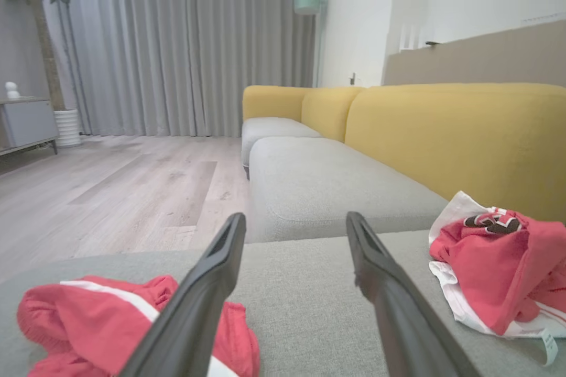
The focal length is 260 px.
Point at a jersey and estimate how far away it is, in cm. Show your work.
Position in the image: (509, 267)
Endpoints: (488, 334), (544, 221)
Size in the image = sqrt((544 - 488)^2 + (334 - 221)^2) = 126 px
Actual size: about 13.2 cm
Depth = focal length * actual size / size in the image = 260 * 13.2 / 126 = 27.2 cm
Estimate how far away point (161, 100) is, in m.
3.180
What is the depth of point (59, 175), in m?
1.750
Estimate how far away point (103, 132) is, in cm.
316.4
